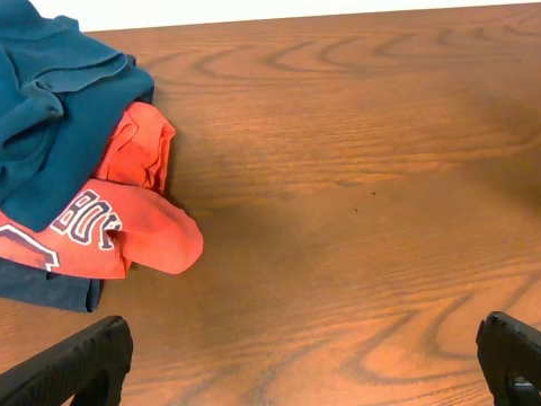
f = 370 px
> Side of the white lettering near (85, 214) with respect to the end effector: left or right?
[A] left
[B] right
A
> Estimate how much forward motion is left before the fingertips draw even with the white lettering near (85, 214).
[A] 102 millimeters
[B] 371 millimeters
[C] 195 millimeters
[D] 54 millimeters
C
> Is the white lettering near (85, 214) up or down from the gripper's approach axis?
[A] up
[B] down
B
